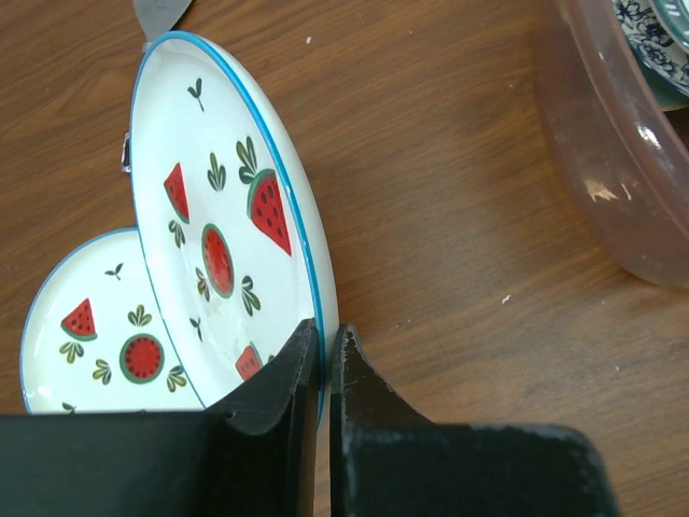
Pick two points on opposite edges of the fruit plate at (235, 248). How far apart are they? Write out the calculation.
Physical size ≈ 14.2 cm
Opposite edges: (173, 31), (265, 356)
Size in the image = √((265 - 173)² + (356 - 31)²) = 338 px
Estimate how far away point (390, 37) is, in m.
0.351
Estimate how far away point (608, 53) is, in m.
0.165
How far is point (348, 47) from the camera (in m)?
0.356
